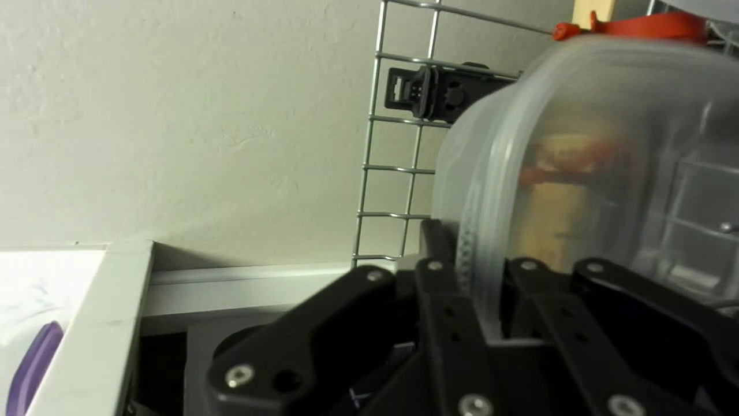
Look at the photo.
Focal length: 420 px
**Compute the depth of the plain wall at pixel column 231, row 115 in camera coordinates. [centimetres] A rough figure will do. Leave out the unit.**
42

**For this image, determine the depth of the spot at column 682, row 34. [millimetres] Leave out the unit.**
245

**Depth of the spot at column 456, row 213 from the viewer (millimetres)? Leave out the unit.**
151

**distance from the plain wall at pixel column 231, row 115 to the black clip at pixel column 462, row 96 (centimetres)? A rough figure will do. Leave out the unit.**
23

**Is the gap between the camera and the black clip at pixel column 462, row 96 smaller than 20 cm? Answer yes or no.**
No.

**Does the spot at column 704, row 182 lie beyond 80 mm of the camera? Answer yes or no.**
Yes.

